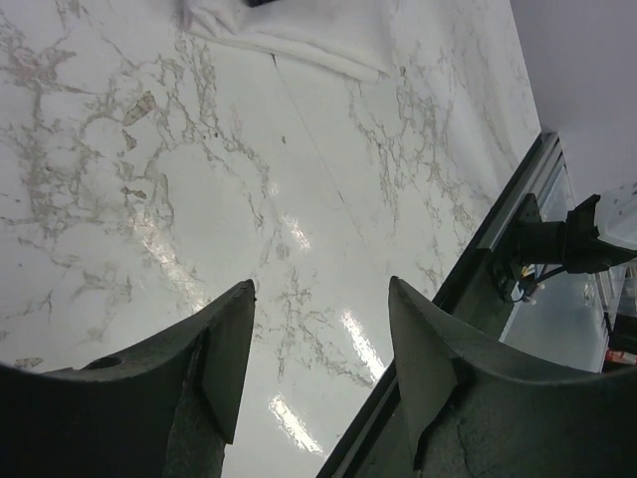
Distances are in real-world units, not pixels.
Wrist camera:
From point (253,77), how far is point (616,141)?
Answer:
73 cm
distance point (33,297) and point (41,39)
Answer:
13 cm
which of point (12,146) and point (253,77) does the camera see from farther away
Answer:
Point (253,77)
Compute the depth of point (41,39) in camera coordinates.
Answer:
20 cm
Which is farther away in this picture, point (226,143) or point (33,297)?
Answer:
Point (226,143)
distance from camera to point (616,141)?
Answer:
71 cm
